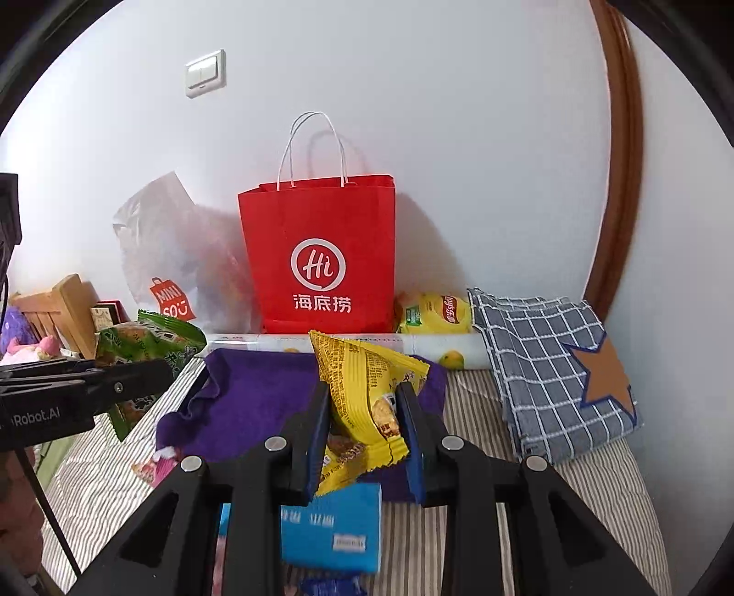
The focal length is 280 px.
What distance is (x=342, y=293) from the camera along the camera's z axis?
0.43m

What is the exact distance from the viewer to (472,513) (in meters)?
0.05

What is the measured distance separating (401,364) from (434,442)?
0.05m

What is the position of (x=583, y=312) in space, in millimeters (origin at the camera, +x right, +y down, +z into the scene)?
(415, -11, 413)

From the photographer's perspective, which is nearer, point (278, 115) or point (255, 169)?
point (278, 115)

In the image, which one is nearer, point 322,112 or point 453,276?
point 322,112

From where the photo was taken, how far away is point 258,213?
0.37 metres

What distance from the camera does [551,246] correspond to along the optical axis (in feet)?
1.52

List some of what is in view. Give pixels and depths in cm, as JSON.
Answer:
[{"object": "yellow packet", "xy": [367, 394], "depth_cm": 10.6}, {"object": "red paper bag", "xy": [321, 262], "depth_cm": 40.7}]

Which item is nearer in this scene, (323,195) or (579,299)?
(323,195)

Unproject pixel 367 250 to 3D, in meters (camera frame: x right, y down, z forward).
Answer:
(0.007, -0.096, 0.385)

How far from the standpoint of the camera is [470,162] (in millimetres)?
400

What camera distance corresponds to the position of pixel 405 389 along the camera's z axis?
109 millimetres

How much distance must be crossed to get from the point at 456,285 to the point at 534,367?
0.23 meters

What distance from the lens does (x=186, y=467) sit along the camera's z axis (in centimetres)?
6.1

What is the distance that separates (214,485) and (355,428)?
55 mm

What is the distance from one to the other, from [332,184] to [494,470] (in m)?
0.44

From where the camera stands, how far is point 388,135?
389 mm
